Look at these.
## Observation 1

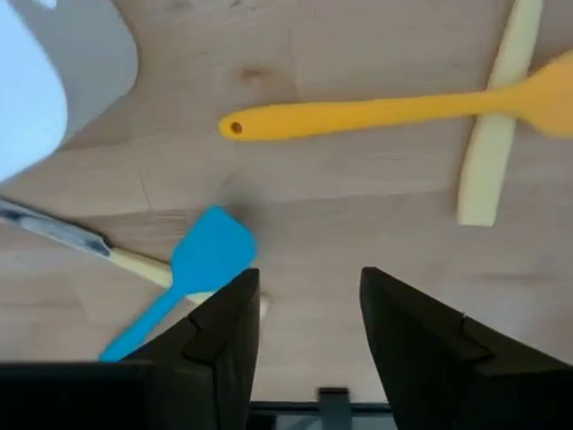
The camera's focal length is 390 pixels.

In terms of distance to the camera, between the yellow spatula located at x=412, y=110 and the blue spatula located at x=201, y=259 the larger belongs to the blue spatula.
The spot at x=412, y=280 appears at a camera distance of 0.249 m.
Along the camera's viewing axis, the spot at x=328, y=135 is 0.203 m out.
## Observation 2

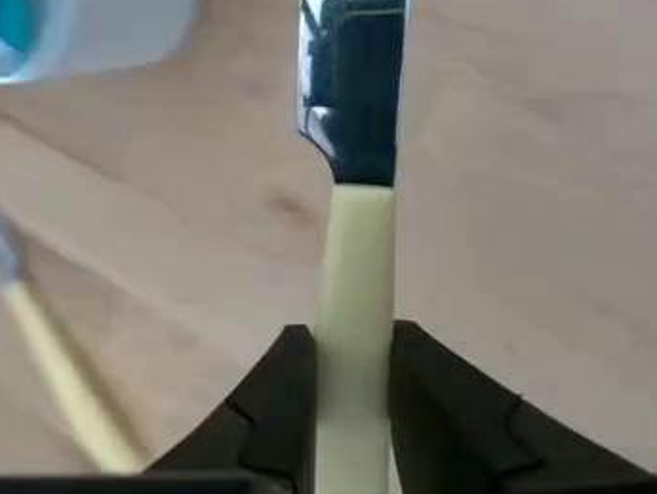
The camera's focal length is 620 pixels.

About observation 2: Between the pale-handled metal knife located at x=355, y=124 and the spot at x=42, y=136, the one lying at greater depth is the spot at x=42, y=136.
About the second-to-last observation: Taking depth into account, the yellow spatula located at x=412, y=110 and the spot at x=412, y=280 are 0.114 m apart.
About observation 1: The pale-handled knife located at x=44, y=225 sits 0.241 m from the camera.
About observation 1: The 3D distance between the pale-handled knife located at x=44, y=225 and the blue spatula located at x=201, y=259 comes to 0.109 m.
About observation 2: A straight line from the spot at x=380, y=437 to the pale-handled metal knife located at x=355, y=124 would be 0.048 m long.
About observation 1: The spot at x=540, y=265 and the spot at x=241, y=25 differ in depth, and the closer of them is the spot at x=241, y=25.
